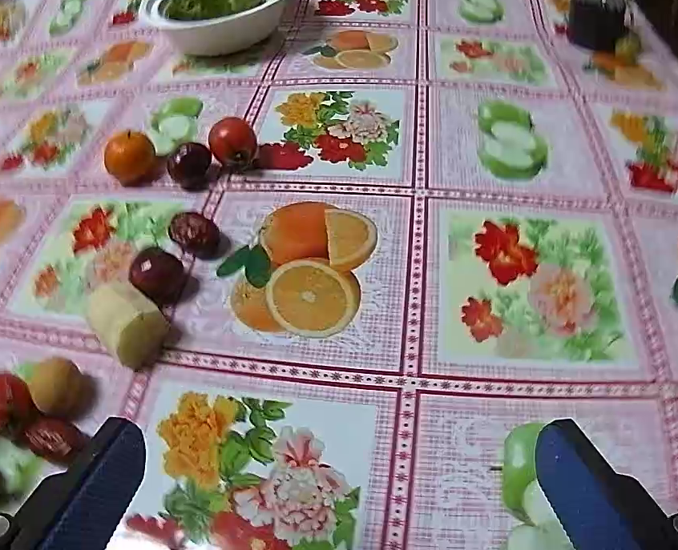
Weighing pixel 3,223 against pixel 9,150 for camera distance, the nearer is pixel 3,223.
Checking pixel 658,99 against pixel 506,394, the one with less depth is pixel 506,394.
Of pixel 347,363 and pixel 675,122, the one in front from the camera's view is pixel 347,363.
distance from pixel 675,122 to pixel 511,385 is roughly 11 inches
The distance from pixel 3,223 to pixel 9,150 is 4 inches.
